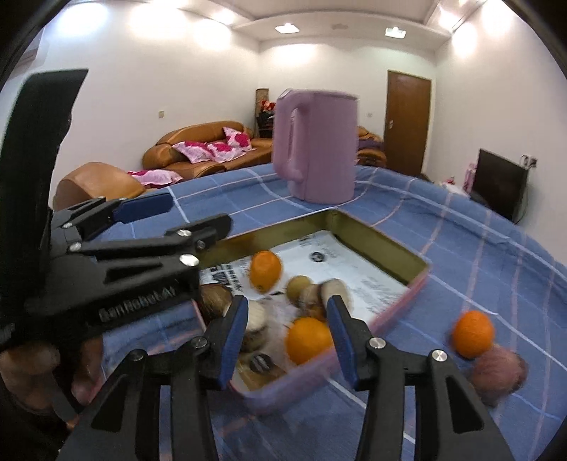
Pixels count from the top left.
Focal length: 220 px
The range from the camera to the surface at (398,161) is 365.6 centimeters.
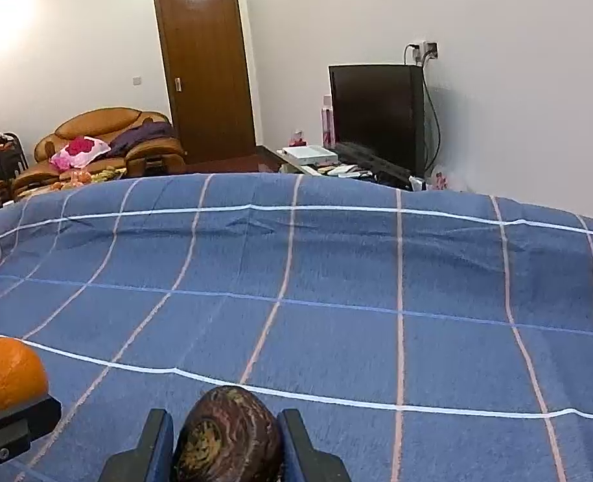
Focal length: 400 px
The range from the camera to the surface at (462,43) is 126.3 centimeters.
